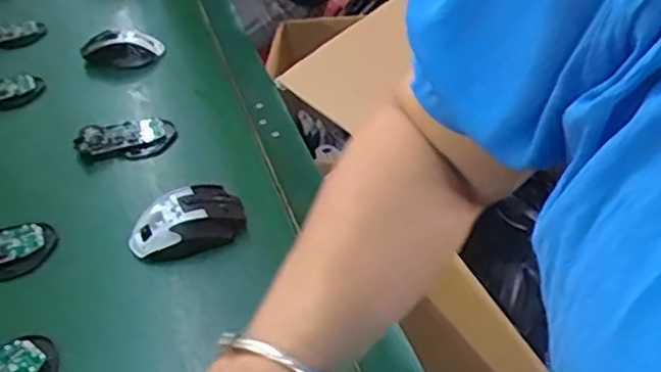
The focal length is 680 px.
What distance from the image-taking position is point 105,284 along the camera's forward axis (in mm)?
648

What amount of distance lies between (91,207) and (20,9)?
51.0 centimetres

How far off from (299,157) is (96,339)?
32.5 cm

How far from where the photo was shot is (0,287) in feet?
2.13

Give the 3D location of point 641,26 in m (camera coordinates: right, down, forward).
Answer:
(0.081, -0.042, 0.178)

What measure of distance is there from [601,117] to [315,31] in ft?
4.31

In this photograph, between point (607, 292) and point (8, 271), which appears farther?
point (8, 271)

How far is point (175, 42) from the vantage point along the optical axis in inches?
40.35

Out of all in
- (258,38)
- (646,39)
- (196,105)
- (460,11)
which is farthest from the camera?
(258,38)

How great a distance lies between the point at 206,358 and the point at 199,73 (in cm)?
53.9

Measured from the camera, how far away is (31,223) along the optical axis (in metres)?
0.71

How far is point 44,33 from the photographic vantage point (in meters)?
1.04

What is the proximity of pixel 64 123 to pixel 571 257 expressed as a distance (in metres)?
0.77

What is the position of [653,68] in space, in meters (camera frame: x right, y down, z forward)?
(0.085, -0.031, 0.178)

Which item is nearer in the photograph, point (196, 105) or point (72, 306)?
point (72, 306)

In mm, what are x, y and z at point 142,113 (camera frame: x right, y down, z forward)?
(-237, -91, 853)

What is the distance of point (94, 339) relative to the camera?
59.5cm

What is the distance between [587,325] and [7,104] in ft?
2.91

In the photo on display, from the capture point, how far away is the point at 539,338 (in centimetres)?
66.2

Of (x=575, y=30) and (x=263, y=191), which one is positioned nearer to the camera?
(x=575, y=30)

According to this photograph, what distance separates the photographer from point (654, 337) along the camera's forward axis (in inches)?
6.74

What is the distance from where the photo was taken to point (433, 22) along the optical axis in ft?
0.88

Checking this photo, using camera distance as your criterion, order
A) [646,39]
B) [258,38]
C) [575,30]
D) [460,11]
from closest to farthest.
[646,39], [575,30], [460,11], [258,38]
